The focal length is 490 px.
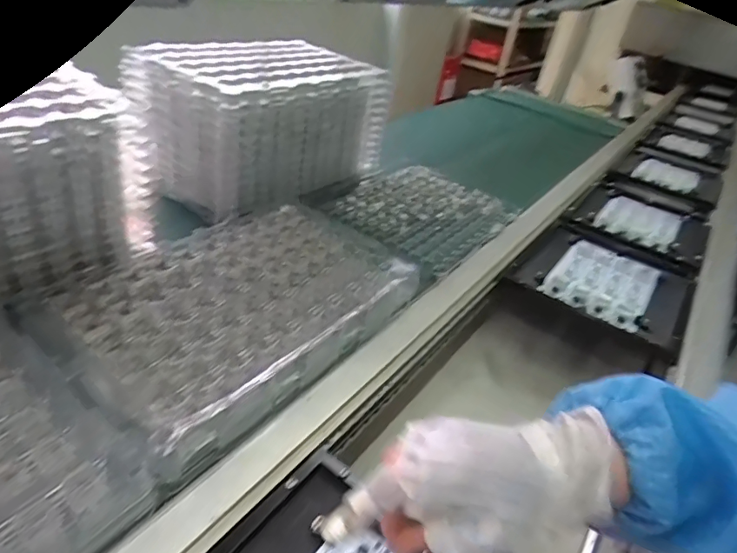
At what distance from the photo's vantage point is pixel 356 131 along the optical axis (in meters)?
0.80

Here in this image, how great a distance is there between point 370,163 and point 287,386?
49.8 cm

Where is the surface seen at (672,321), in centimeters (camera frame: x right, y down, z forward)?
(47.8, 7.0, 76.5)

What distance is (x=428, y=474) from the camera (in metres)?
0.27

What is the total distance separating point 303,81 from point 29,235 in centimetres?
36.9

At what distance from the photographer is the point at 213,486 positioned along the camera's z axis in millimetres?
363

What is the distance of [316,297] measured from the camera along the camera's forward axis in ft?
1.66

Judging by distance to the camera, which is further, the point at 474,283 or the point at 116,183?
the point at 474,283

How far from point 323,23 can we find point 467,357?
891 millimetres

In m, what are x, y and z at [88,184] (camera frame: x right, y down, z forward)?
(-0.267, -0.087, 0.463)

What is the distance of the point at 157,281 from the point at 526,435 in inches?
14.25

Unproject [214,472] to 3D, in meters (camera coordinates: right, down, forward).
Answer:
(-0.117, 0.148, 0.368)

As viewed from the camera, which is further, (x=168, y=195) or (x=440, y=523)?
(x=168, y=195)

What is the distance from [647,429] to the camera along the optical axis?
28.6 cm

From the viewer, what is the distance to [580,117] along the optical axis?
160.5 cm

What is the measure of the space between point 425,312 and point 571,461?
12.09 inches

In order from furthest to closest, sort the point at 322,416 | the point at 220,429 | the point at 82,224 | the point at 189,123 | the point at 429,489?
the point at 189,123, the point at 82,224, the point at 322,416, the point at 220,429, the point at 429,489

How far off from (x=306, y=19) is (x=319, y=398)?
3.273ft

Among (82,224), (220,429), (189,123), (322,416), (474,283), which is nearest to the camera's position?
(220,429)

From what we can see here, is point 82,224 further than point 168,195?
No

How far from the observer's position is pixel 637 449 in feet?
0.93

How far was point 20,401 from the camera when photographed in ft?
1.15

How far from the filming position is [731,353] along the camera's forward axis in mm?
2108
